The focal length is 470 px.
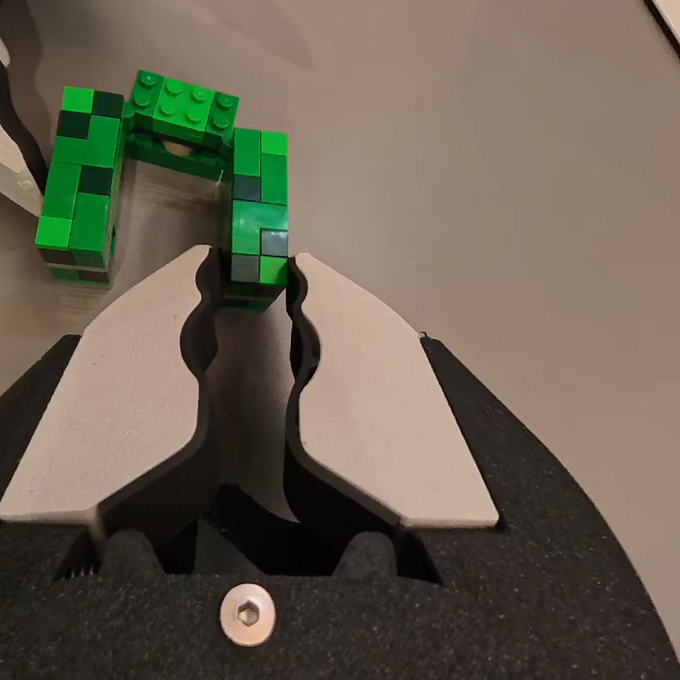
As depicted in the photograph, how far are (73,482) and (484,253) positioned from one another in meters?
0.170

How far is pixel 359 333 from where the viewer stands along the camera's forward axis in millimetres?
98

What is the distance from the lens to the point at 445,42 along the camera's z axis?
0.214m

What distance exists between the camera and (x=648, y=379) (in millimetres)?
210

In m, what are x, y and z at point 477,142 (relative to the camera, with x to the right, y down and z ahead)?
(0.056, -0.086, 0.207)

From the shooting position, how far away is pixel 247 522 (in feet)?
0.458

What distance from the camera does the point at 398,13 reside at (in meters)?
0.208

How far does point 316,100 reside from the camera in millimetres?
181

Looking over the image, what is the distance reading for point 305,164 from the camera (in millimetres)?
173

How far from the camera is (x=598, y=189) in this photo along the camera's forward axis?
227 millimetres

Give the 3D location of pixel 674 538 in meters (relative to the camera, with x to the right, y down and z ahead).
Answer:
(0.111, 0.066, 0.196)

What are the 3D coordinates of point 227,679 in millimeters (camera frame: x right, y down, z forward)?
(-12, 32, 47)

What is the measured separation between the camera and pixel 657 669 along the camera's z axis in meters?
0.061
